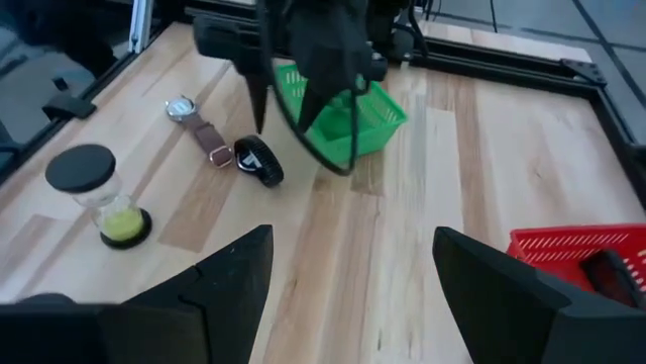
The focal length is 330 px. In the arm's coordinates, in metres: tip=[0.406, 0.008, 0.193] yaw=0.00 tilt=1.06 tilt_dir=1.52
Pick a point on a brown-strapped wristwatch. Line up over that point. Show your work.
Brown-strapped wristwatch: pixel (195, 122)
Where the gripper would land: below the image
Gap right in the image ~ -0.155 m
Gap up in the image ~ 0.269 m
Image right, in the arm's axes = (cos(yaw), sin(yaw)) = (cos(0.00), sin(0.00)) = (1.000, 0.000)
Image up, in the arm's axes = (-sin(yaw), cos(yaw)) = (0.000, 1.000)
Move = gap right * image right + gap up * image up = -0.155 * (1.000, 0.000) + 0.269 * (0.000, 1.000) = (-0.155, 0.269) m
Target = tip + move = (0.406, 0.008) + (-0.155, 0.269) = (0.251, 0.277) m
Distance to move = sqrt((-0.155)**2 + 0.269**2) = 0.310 m
Already lined up (within 0.02 m)? 0.310 >= 0.02, so no
